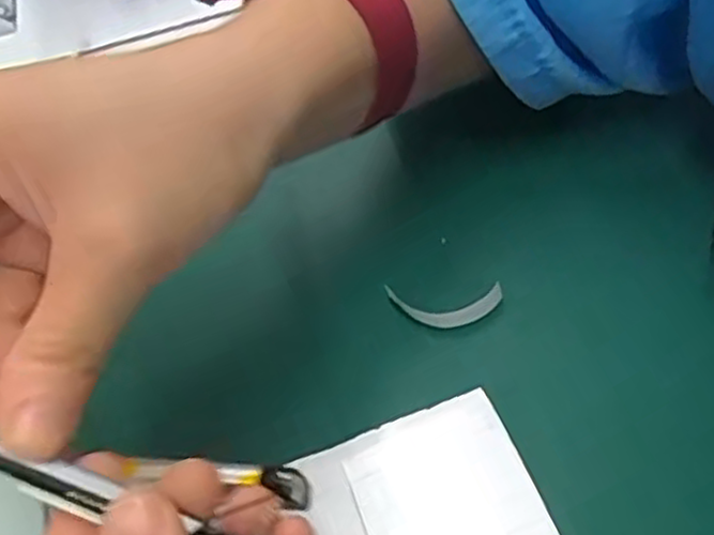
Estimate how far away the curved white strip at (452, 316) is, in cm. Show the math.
Edge pixels: (387, 298), (503, 296)
True size ≈ 4.0 cm
Apparent size = √((503 − 387)² + (298 − 296)²) = 116 px
Focal length ≈ 770 px
Depth = focal length × true size ÷ apparent size = 770 × 4.0 ÷ 116 = 26.6 cm
